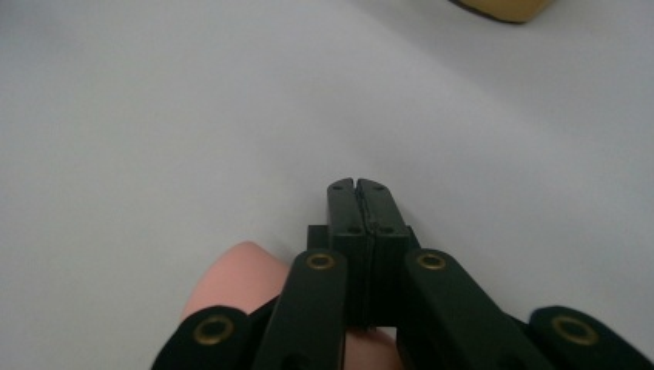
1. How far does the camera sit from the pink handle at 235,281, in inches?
3.5
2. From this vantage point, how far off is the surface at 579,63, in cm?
13.6
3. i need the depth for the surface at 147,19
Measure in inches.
6.4
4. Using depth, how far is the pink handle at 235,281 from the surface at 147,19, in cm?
14.3
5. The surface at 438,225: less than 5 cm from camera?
Nope.
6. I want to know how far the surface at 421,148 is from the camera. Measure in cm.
12.5
